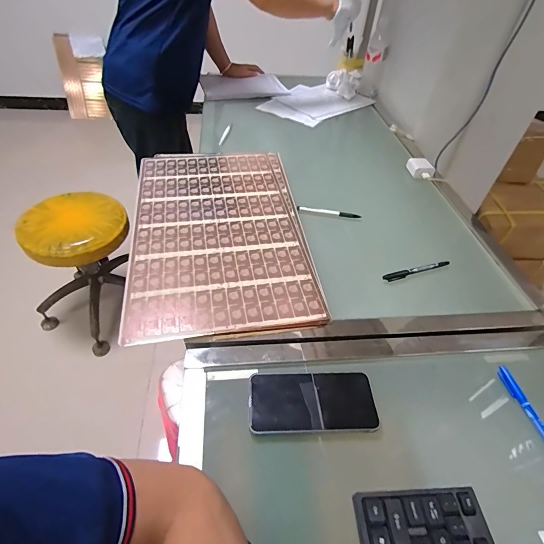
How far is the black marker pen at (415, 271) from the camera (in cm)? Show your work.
Edge pixels: (382, 279), (449, 262)
Actual span parallel to the image plane ~ 12.4 cm
Span in pixels = sqrt((449 - 382)**2 + (279 - 262)**2) = 69 px
Focal length ~ 340 px
Distance = focal length * actual span / span in pixels = 340 * 12.4 / 69 = 61.1 cm
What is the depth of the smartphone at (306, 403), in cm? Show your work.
Edge pixels: (249, 404), (374, 403)
Actual span parallel to the image plane ~ 15.7 cm
Span in pixels = sqrt((374 - 249)**2 + (404 - 403)**2) = 125 px
Distance = focal length * actual span / span in pixels = 340 * 15.7 / 125 = 42.7 cm
